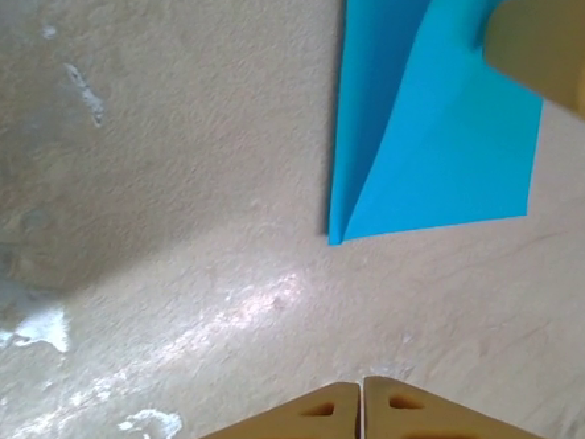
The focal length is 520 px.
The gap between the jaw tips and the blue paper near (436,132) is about 0.09 m.
